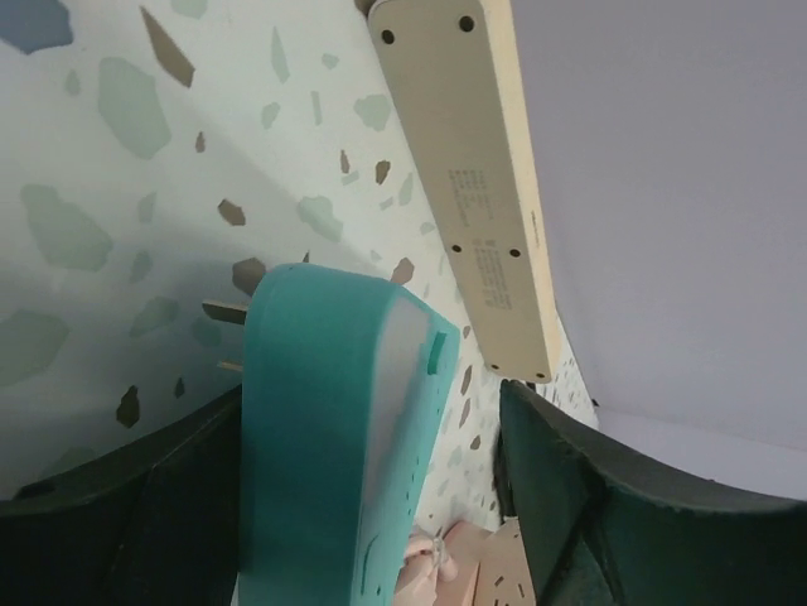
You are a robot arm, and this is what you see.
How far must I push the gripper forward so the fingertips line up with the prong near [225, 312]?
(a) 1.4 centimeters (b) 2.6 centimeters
a
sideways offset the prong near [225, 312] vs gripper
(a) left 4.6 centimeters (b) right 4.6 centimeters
a
